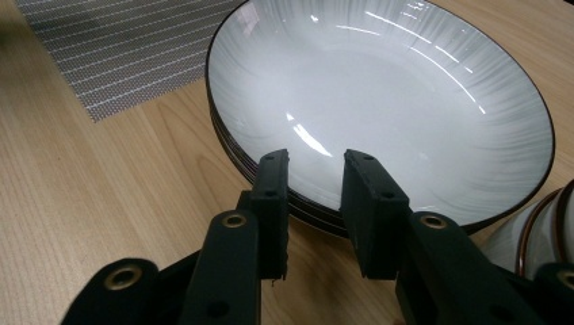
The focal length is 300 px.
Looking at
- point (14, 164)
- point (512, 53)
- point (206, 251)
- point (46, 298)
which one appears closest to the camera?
point (206, 251)

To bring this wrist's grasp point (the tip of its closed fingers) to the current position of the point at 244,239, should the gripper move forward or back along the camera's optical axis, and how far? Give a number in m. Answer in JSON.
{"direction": "back", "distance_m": 0.050}

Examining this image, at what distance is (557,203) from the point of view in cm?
8.6

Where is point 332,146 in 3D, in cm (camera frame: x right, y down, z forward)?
(2.7, -0.9, 17.6)

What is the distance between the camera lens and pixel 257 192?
0.249 ft

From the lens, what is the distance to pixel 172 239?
14.1cm

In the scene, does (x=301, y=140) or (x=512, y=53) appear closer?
(x=301, y=140)

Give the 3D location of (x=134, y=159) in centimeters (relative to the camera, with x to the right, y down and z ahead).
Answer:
(-8.4, -0.2, 16.3)

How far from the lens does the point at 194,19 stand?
0.792ft

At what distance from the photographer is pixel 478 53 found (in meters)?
0.195

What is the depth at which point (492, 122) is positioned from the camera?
0.181 m

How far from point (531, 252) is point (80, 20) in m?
0.299

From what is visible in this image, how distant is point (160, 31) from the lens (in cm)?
22.8

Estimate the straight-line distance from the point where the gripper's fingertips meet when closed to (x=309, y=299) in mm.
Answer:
60

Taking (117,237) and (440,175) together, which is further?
(440,175)

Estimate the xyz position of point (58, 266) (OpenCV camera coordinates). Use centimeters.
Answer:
(-10.0, 4.6, 12.9)

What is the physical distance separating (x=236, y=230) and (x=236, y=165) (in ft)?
0.166

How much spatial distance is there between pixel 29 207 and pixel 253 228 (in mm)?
139

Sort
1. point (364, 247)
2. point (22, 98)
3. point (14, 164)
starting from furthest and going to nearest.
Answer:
1. point (22, 98)
2. point (14, 164)
3. point (364, 247)

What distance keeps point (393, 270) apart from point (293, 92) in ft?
0.438

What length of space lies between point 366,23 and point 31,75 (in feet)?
0.742

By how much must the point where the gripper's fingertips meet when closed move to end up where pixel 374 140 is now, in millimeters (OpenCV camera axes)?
(46, -20, 70)

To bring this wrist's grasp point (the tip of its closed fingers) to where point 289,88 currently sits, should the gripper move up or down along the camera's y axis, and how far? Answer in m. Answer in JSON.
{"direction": "up", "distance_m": 0.053}

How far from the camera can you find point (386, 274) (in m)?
0.078

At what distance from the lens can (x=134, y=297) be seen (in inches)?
2.02

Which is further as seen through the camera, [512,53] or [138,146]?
[512,53]
